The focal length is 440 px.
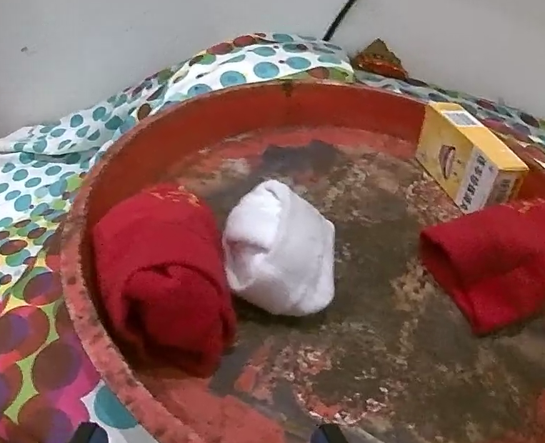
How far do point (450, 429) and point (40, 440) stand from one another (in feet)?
0.58

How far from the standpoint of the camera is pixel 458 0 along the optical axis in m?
0.43

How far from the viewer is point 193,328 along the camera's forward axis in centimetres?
16.0

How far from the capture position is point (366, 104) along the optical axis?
34.8 cm

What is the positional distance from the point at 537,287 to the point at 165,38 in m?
0.51

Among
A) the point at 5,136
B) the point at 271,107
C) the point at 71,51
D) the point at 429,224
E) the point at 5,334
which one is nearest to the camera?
the point at 5,334

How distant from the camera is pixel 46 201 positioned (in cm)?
44.1

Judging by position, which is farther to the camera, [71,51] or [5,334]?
[71,51]

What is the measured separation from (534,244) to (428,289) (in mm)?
66

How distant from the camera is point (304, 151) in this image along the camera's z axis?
0.33 meters

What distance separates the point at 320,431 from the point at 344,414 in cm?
7.2

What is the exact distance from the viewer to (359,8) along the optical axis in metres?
0.47

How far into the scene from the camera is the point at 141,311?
0.499 ft

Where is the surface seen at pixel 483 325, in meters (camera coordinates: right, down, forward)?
(0.111, 0.048, 0.205)

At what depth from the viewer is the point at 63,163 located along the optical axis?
55.9 cm

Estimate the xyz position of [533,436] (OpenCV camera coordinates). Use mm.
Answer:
(129, 92, 164)

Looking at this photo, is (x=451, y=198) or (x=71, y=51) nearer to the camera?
(x=451, y=198)
